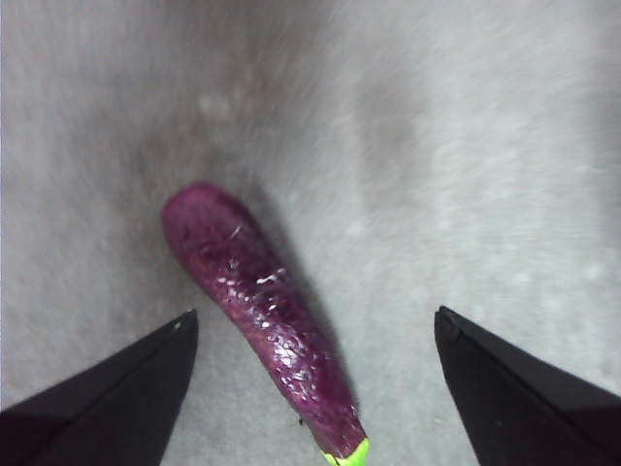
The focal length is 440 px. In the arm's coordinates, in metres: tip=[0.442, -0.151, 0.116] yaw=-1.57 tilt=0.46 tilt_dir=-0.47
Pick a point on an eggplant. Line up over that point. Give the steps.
Eggplant: pixel (258, 306)
Where the gripper would land: (286, 302)
Error right in the image ≈ -0.012 m
Error up in the image ≈ -0.001 m
Image right, in the arm's axes = (cos(yaw), sin(yaw)) = (cos(-1.57), sin(-1.57)) = (0.001, -1.000)
Image up, in the arm's axes = (-sin(yaw), cos(yaw)) = (1.000, 0.001)
Move = error right × image right + error up × image up = -0.012 × (0.001, -1.000) + (-0.001) × (1.000, 0.001) = (-0.001, 0.012) m
Goal = tip + move = (0.442, -0.151) + (-0.001, 0.012) = (0.441, -0.139) m
Distance to move = √((-0.001)² + 0.012²) = 0.012 m
Lined up before moving (within 0.02 m)? 0.012 < 0.02, so yes
